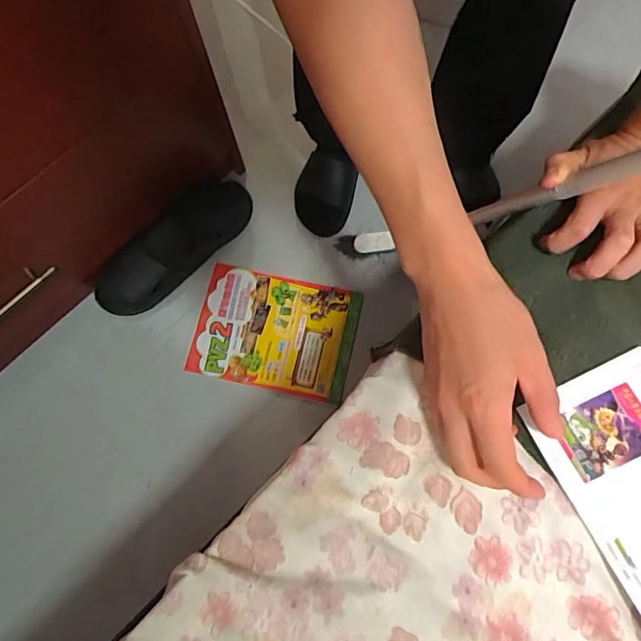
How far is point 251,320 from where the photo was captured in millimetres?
858

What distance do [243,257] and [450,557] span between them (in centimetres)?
66.4

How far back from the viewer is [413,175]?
302mm

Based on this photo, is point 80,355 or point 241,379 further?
point 80,355

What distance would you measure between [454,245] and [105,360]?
2.815ft

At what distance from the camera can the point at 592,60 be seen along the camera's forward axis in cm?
95.4

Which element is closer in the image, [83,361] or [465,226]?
[465,226]

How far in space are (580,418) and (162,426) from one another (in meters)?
0.680

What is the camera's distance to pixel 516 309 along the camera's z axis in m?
0.316

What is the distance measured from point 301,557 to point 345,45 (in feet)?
1.138

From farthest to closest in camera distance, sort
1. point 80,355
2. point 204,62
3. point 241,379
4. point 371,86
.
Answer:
point 80,355 > point 241,379 > point 204,62 > point 371,86

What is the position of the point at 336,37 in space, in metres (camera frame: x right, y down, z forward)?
(0.010, -0.167, 0.280)

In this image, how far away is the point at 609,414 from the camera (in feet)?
1.156

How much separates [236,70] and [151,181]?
0.870ft

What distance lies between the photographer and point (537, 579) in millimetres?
330

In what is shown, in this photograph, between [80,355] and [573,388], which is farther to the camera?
[80,355]

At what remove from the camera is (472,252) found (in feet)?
1.022

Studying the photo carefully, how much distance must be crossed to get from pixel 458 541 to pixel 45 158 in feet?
2.089

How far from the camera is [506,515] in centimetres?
34.6

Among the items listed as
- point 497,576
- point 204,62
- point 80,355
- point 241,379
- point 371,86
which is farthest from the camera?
point 80,355

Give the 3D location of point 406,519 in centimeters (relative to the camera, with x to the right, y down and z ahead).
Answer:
(6.4, 14.8, 35.3)

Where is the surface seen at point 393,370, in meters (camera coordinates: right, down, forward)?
(0.061, 0.042, 0.403)

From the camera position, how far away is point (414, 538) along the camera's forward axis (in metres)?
0.349
